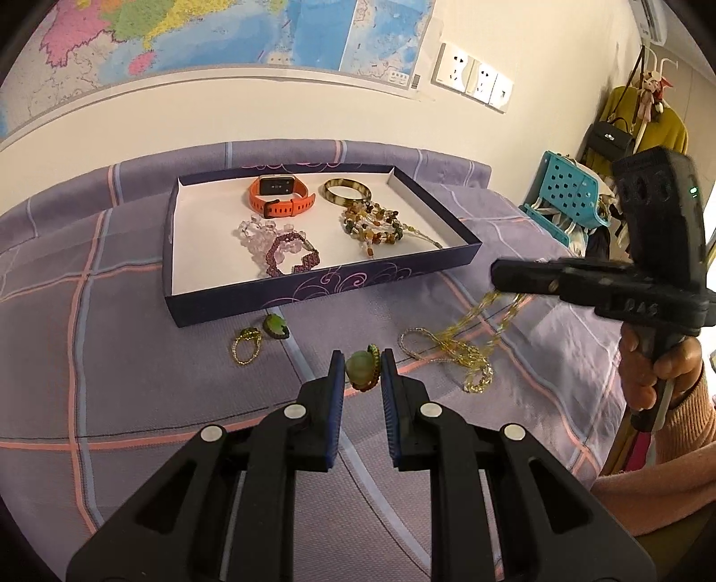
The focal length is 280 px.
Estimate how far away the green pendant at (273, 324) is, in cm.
18.7
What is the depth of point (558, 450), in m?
0.149
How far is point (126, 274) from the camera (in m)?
0.173
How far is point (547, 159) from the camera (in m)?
0.697
